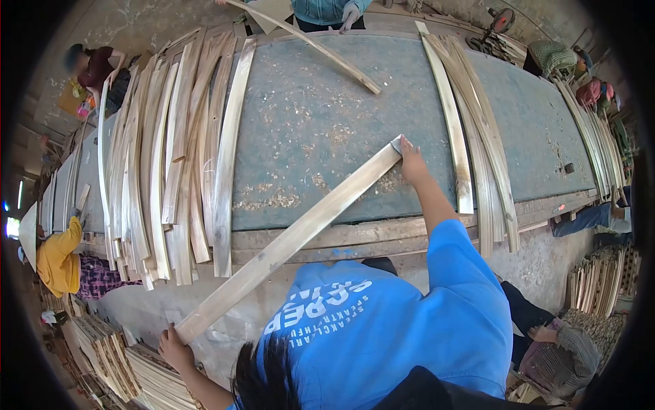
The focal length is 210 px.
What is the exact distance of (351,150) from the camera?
2.037 ft

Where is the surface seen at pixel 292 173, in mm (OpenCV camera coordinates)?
(-101, -92, 618)

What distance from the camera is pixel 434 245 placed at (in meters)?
0.367

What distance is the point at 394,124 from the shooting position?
63.0 cm

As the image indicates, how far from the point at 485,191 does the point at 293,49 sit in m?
0.920

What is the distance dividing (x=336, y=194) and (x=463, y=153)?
1.492 feet

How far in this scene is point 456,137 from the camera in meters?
0.586

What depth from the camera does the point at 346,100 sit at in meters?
0.649

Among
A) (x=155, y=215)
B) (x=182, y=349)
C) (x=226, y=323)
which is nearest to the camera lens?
(x=182, y=349)

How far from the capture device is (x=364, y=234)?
570 millimetres

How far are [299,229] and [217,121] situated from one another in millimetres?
501

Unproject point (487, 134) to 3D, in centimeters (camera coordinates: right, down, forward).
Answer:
(58.4, -25.5, 56.4)

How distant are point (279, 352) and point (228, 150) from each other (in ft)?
1.956

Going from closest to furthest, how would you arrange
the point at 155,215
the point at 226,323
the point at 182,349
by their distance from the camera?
1. the point at 182,349
2. the point at 155,215
3. the point at 226,323

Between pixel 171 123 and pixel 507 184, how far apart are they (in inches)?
50.99

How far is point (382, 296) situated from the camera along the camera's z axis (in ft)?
0.838

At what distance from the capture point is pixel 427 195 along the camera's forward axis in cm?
45.2

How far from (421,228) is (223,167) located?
2.061 feet

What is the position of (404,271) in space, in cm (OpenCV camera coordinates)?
(52.7, 45.1, 130.2)

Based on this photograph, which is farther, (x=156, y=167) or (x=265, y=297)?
(x=265, y=297)

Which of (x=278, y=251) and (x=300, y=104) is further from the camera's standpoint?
(x=300, y=104)

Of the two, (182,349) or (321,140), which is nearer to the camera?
(182,349)

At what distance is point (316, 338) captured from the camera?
0.222m
